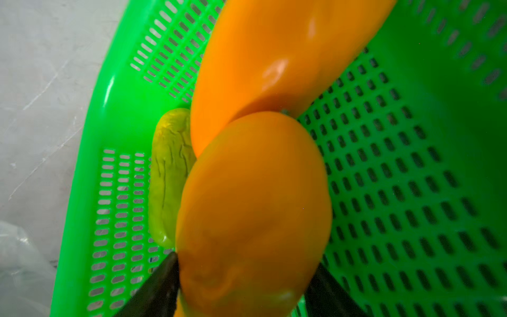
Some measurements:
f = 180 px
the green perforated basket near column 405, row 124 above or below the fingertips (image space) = above
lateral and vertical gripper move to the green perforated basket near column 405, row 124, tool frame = 8.5 centimeters to the right; 6.1 centimeters up
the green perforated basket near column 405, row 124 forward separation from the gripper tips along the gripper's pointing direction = 3.0 centimeters
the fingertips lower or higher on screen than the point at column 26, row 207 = lower
